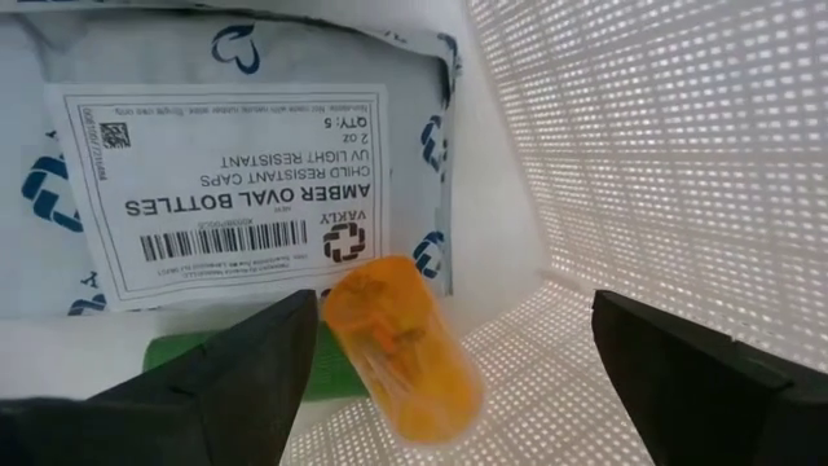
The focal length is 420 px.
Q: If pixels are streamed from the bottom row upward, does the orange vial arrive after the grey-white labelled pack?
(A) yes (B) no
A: B
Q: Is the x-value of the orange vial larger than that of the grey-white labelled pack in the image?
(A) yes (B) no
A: A
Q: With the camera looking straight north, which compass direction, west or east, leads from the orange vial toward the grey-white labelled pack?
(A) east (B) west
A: B
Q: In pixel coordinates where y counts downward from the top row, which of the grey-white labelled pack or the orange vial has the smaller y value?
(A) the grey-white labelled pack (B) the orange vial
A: A
